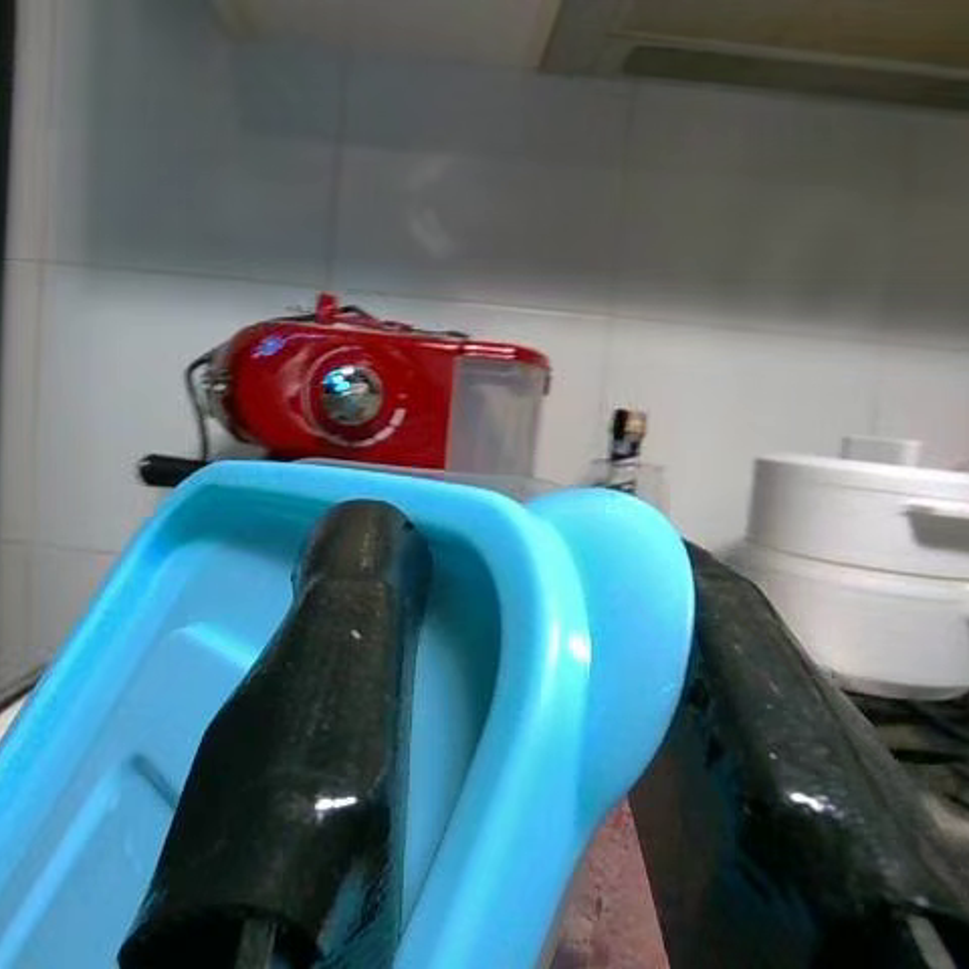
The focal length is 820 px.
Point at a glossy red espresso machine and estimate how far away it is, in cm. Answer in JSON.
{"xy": [334, 382], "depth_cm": 58.2}
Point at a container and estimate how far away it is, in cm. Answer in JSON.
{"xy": [554, 647], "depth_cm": 7.4}
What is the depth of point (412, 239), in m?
0.846
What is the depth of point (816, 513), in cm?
61.9
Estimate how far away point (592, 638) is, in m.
0.076
